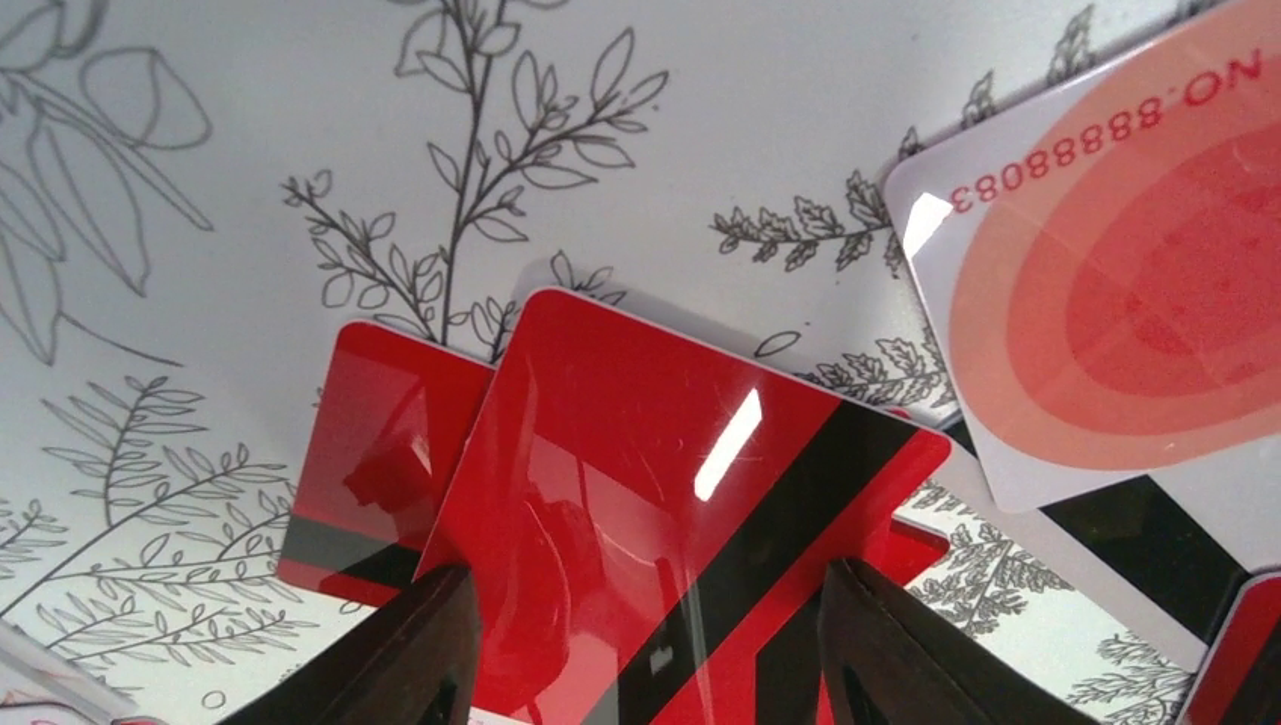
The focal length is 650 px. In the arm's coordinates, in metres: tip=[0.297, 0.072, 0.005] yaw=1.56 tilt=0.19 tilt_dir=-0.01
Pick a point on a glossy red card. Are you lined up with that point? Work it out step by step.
Glossy red card: at (674, 476)
Going straight down, the gripper lands at: (656, 598)
Offset right in the image ~ 0.003 m
Offset up in the image ~ 0.025 m
Image right, in the arm's axes = (cos(yaw), sin(yaw)) = (cos(1.56), sin(1.56)) = (0.011, 1.000)
Image up, in the arm's axes = (-sin(yaw), cos(yaw)) = (-1.000, 0.011)
Move = offset right * image right + offset up * image up = 0.003 * (0.011, 1.000) + 0.025 * (-1.000, 0.011) = (-0.025, 0.003) m
Goal = tip + move = (0.297, 0.072) + (-0.025, 0.003) = (0.272, 0.075) m
Distance to move = sqrt((-0.025)**2 + 0.003**2) = 0.025 m
Lined up (within 0.02 m)? 0.025 >= 0.02, so no
